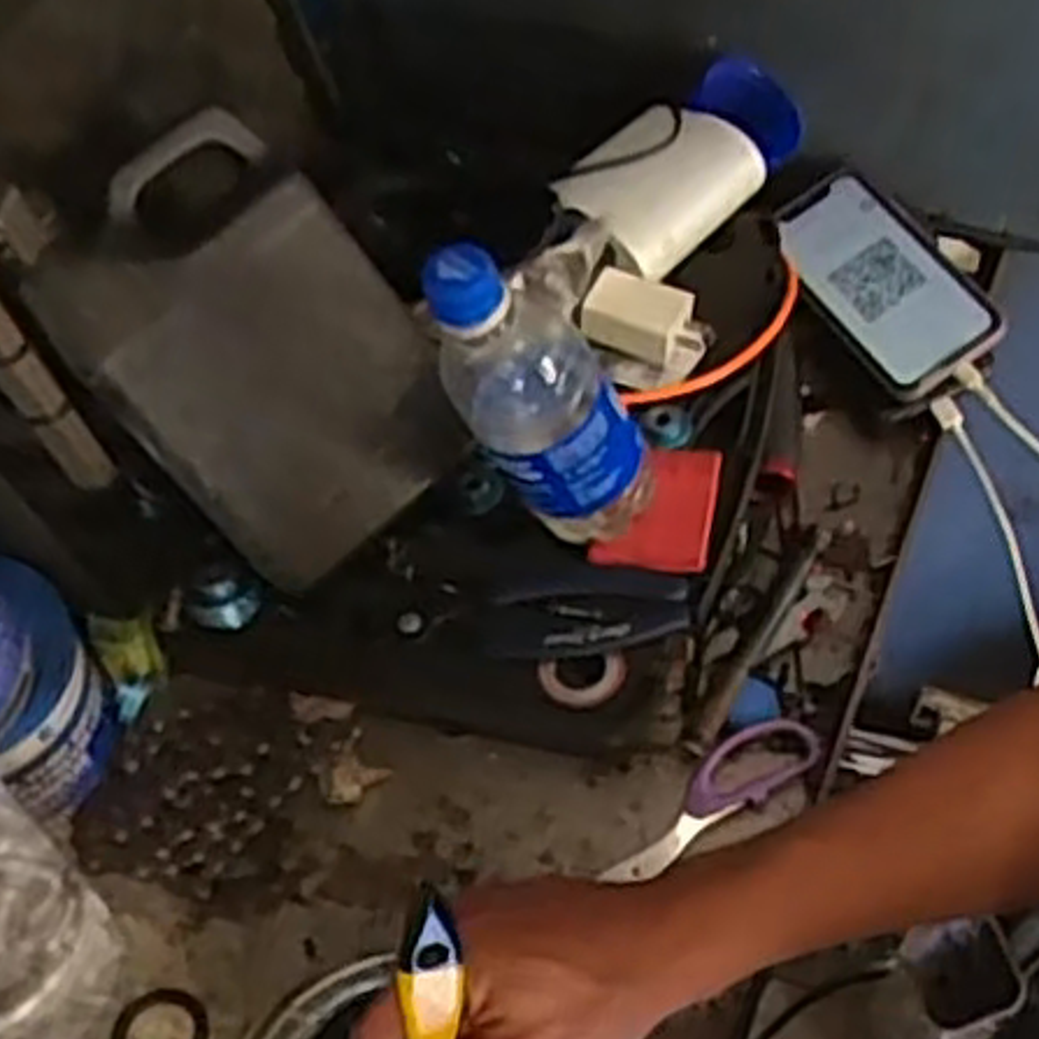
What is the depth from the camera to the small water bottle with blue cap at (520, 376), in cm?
62.4
